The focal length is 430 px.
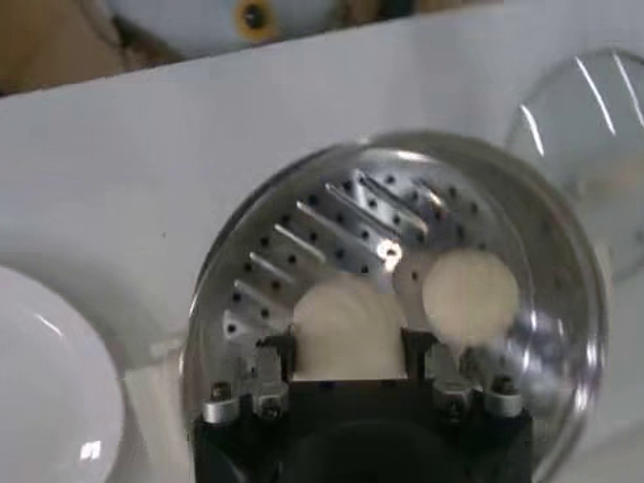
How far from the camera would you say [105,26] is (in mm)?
950

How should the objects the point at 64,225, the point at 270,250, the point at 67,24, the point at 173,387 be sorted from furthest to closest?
1. the point at 67,24
2. the point at 64,225
3. the point at 270,250
4. the point at 173,387

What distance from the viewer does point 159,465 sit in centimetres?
28.3

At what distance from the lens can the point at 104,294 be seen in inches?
17.62

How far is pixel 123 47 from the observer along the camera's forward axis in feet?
3.17

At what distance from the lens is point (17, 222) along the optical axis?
0.42 m

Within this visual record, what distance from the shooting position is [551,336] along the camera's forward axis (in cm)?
35.3

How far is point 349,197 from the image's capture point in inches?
13.16

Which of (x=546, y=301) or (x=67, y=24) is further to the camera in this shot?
(x=67, y=24)

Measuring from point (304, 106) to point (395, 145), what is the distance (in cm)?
21.3

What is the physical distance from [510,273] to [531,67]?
304mm

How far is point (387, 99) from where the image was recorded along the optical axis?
1.565 ft

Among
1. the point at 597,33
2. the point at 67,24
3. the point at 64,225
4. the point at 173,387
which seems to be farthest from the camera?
the point at 67,24

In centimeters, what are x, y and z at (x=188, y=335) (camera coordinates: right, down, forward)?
(-7.7, 5.4, 25.1)

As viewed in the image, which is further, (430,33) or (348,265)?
(430,33)

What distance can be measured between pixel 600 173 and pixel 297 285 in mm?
443

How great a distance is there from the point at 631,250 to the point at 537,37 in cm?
30.4

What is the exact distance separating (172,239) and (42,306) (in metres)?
0.13

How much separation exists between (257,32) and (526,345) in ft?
2.72

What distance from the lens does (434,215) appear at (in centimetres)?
34.9

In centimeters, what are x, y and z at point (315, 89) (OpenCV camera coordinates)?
(-0.7, -16.0, 46.1)

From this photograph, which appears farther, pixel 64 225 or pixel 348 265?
pixel 64 225

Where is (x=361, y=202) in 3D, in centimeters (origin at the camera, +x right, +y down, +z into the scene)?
(3.1, -3.0, 33.7)
